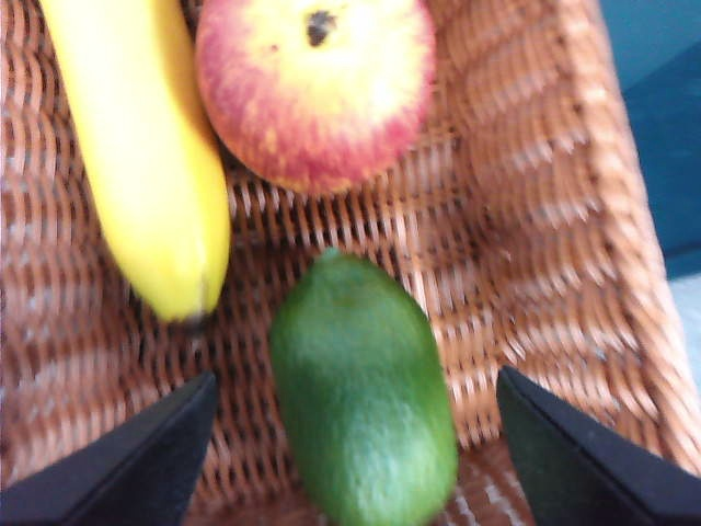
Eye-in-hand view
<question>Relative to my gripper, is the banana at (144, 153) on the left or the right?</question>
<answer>Left for the banana at (144, 153).</answer>
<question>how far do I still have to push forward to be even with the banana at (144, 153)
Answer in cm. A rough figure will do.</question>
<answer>I'd say 4 cm.</answer>
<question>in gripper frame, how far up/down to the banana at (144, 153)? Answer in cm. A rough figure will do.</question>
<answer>Shift 5 cm up.</answer>
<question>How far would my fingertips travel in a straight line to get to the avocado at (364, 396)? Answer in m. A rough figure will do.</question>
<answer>approx 0.01 m</answer>
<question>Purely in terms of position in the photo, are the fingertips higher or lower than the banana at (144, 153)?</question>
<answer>In the photo, the fingertips appear lower than the banana at (144, 153).</answer>
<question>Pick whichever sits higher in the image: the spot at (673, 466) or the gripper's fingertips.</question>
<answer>The gripper's fingertips are higher in the image.</answer>
